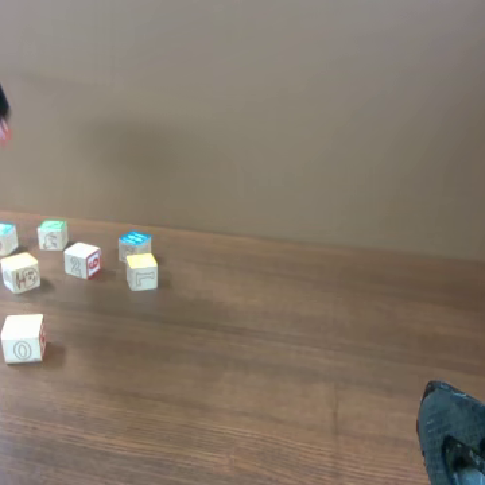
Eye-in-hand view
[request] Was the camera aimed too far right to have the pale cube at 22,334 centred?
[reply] yes
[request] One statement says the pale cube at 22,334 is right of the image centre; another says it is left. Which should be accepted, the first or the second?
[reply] the second
